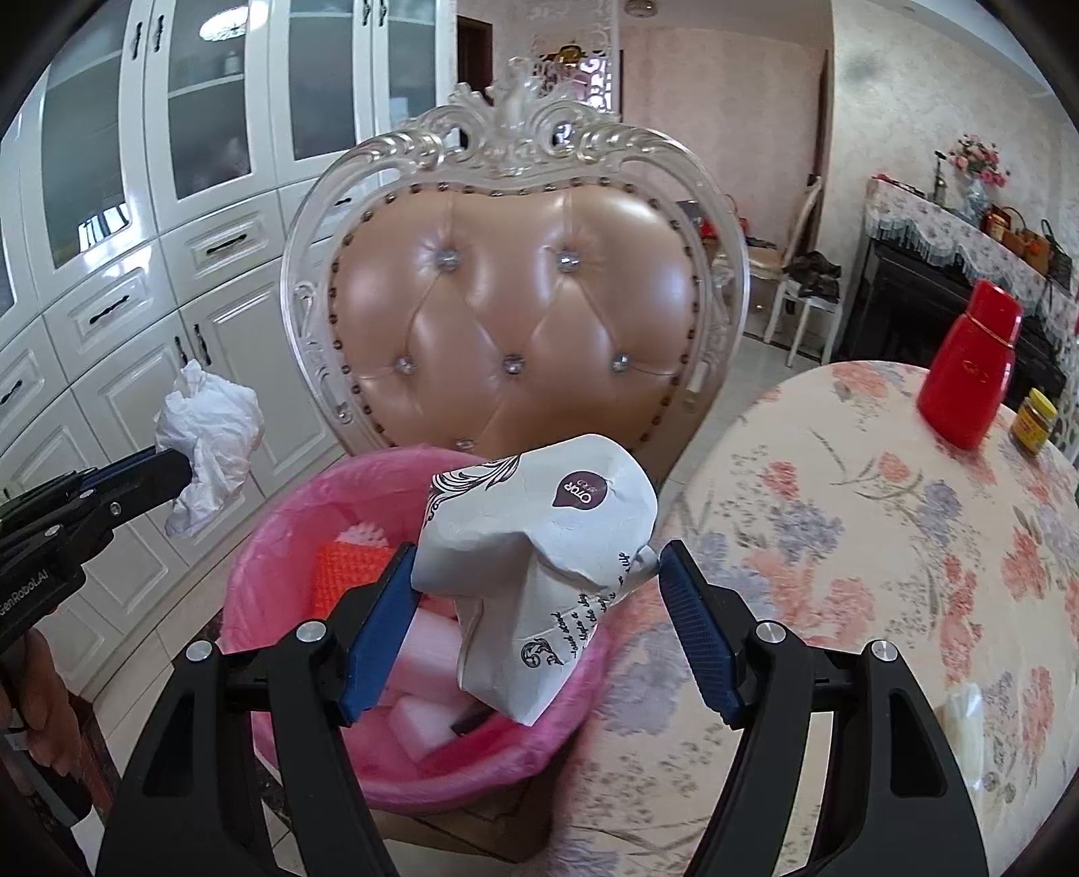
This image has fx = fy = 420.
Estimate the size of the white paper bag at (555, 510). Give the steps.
Physical size ≈ 6.8 cm
Edge pixels: (462, 627), (612, 441)
Size in the image = sqrt((612 - 462)^2 + (627 - 441)^2) = 239 px
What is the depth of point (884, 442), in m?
0.37
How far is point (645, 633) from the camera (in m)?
0.23
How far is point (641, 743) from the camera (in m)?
0.18
